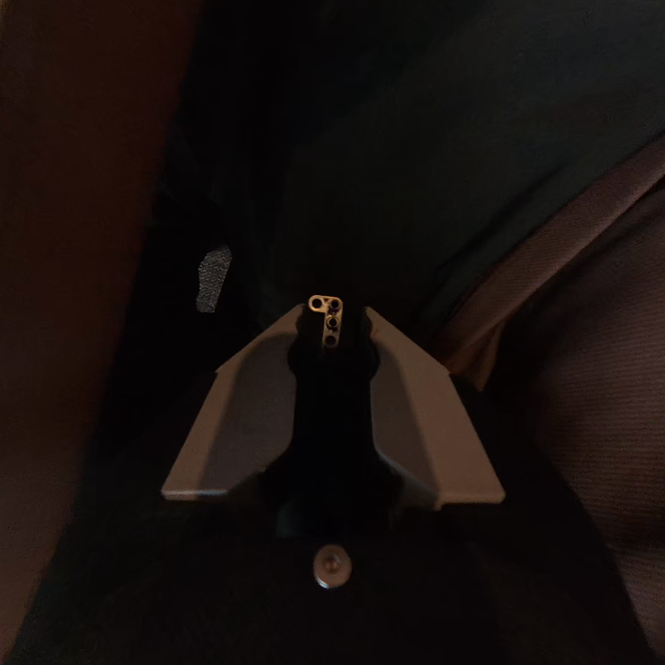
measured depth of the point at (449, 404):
83 millimeters
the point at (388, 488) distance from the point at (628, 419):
62 millimeters
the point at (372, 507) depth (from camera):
126 millimeters
